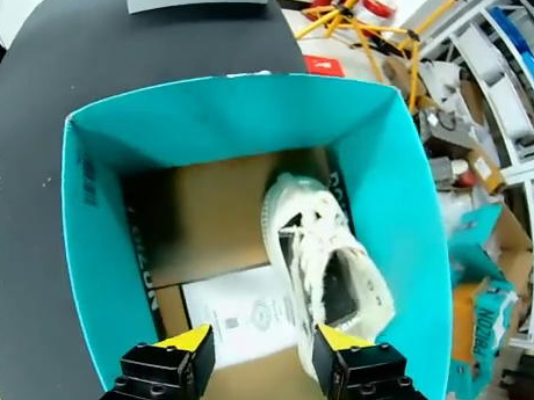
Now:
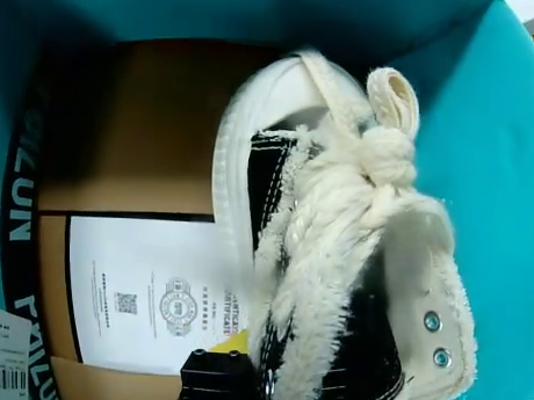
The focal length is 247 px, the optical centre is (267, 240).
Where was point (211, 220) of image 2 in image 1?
[268, 264]
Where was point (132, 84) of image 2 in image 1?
[192, 195]
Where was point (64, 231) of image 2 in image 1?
[179, 294]
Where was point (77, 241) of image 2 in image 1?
[190, 298]
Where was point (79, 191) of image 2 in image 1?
[183, 269]
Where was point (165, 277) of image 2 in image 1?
[250, 301]
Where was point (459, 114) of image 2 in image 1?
[378, 179]
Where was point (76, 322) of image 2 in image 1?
hidden
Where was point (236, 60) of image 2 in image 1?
[249, 166]
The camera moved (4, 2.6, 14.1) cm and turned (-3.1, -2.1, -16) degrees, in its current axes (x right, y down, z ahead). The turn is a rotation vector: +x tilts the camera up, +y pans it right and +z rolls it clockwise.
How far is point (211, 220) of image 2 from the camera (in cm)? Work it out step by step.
Same point in image 1: (268, 264)
Lens distortion: small
Without the rotation = (268, 264) rotated by (3.1, 2.1, 16) degrees = (272, 251)
Parallax in x = 272 − 211 = 61 px
Pixels from centre = 272 − 267 = 5 px
Depth = (focal length × move right − pixels from centre × move ahead) ÷ parallax = (247 × 4 − 5 × 14.1) ÷ 61 = (988 − 70.5) ÷ 61 = 917.5 ÷ 61 = 15.0 cm
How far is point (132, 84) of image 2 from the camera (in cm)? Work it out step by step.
Same point in image 1: (192, 195)
Lens distortion: too large to triangulate
Depth by eye ≈ 13.2 cm
